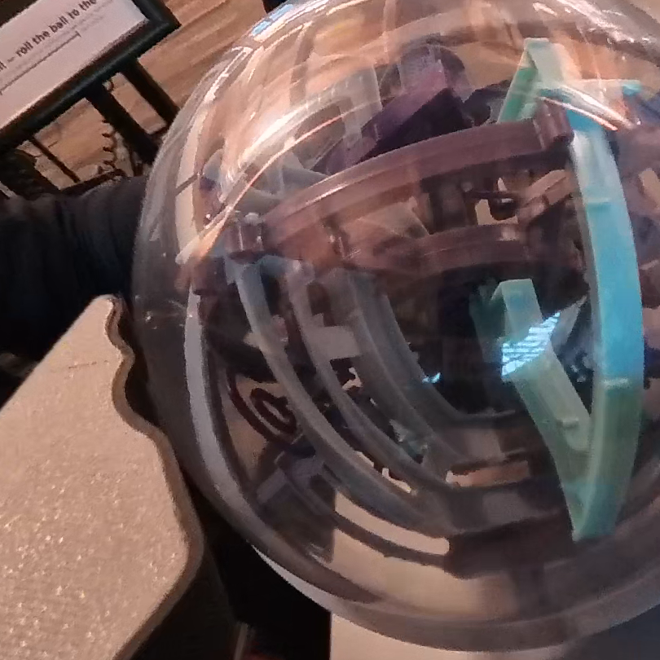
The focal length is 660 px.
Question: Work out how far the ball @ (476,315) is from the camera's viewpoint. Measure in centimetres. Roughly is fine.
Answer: 11cm or so.

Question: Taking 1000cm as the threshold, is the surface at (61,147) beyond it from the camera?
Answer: No

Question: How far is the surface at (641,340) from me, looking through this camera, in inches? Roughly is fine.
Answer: Estimated at 4in.

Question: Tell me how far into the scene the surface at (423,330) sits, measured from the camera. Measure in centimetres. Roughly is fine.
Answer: Somewhere near 12cm.

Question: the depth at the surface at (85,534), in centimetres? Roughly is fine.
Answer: 8cm.

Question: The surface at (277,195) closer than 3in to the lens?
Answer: No

